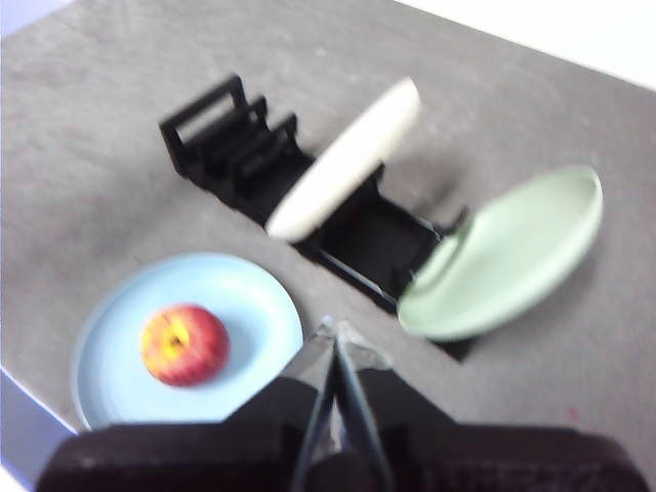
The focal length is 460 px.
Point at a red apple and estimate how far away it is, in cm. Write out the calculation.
Location: (186, 342)
Opposite edges: (185, 304), (185, 385)
Size in pixels = 385 - 304 = 81 px
Real size: about 6.7 cm
Distance from the camera = focal length * real size / size in pixels = 460 * 6.7 / 81 = 38.0 cm
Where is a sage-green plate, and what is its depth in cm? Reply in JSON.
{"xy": [488, 272], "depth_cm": 42.0}
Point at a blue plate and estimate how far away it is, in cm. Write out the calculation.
Location: (115, 390)
Opposite edges: (78, 345), (301, 331)
Size in pixels = sqrt((301 - 78)^2 + (345 - 331)^2) = 223 px
Real size: about 19.9 cm
Distance from the camera = focal length * real size / size in pixels = 460 * 19.9 / 223 = 41.0 cm
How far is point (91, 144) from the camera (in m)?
0.59
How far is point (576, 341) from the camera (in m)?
0.46
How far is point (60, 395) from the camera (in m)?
0.41
